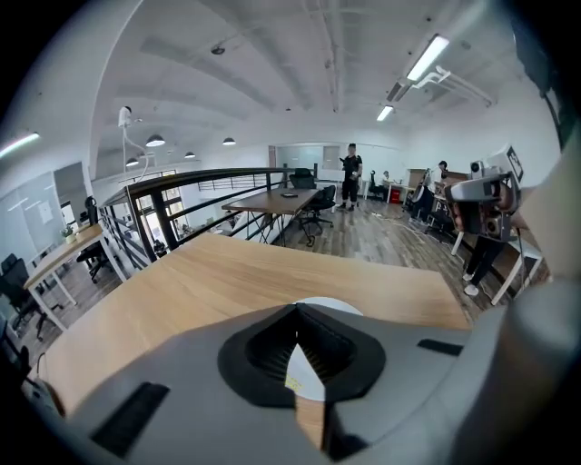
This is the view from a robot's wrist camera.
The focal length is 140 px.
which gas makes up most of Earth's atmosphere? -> Nitrogen
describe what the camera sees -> A gripper reaches over a wooden table with a white round object between its jaws, in a bright office with black railings, desks, chairs and a few people in the background.
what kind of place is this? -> An open office or lab space
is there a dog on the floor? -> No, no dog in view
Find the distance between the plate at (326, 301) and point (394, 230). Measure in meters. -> 2.905 m.
